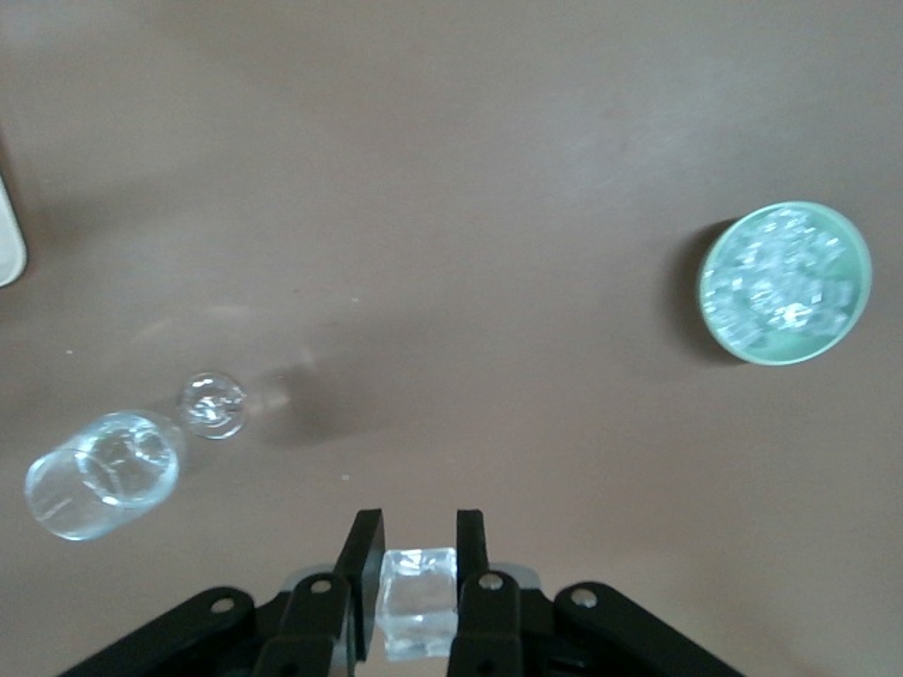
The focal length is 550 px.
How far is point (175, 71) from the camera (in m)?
0.484
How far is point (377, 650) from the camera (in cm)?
59.2
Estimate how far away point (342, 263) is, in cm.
51.1
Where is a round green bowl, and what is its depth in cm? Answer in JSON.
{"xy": [785, 346], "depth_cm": 46.9}
